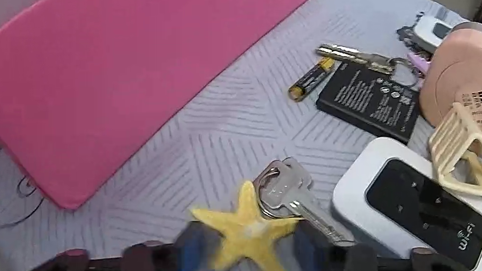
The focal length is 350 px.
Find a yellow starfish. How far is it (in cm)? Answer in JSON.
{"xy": [248, 239], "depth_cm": 16.2}
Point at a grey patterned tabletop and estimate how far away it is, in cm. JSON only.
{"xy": [206, 144], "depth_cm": 20.8}
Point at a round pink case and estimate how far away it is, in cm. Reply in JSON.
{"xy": [480, 83], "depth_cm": 16.7}
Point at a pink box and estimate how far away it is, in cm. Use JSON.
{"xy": [140, 59], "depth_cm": 16.9}
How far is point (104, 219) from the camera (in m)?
0.179
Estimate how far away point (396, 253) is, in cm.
14.9
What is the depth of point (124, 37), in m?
0.152
